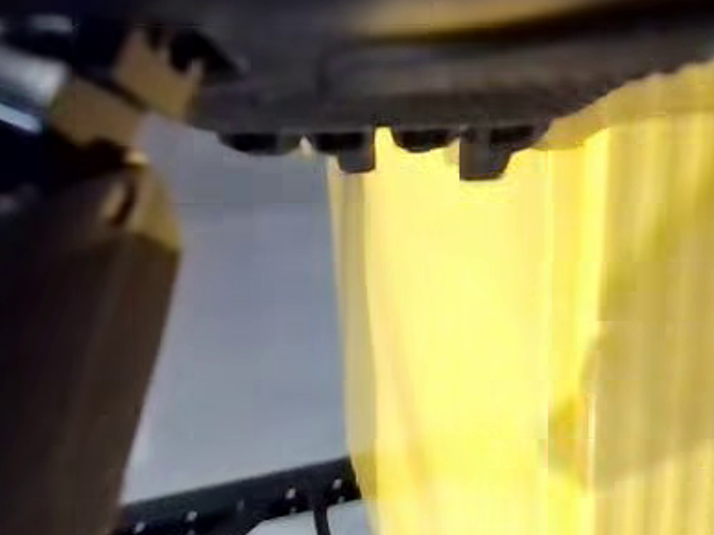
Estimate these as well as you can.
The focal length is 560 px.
**Question:** If you measured straight from pixel (384,93) to pixel (107,458) with a ruler, what would you get? Reply in plain English.
**Answer:** The distance from pixel (384,93) to pixel (107,458) is 5.2 cm.

**Question:** If you measured straight from pixel (523,427) to pixel (622,2) with a ruler, what would you get? Reply in plain English.
**Answer:** The distance from pixel (523,427) to pixel (622,2) is 14.2 cm.

**Question:** If you measured straight from pixel (692,493) to pixel (661,4) with a ruler, what would you get? Reply in plain English.
**Answer:** The distance from pixel (692,493) to pixel (661,4) is 13.0 cm.

